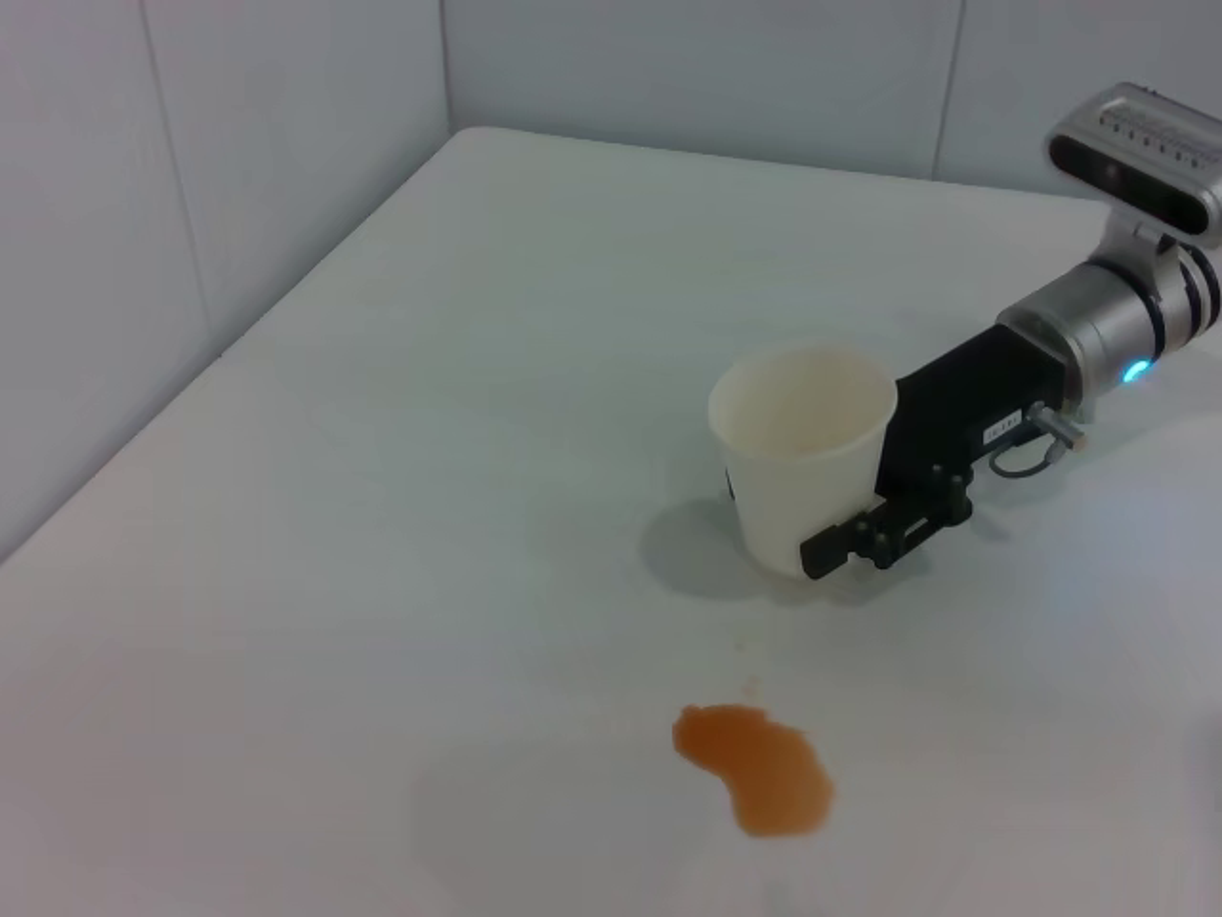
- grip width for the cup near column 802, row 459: 6.9 centimetres
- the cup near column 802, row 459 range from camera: 46.4 centimetres
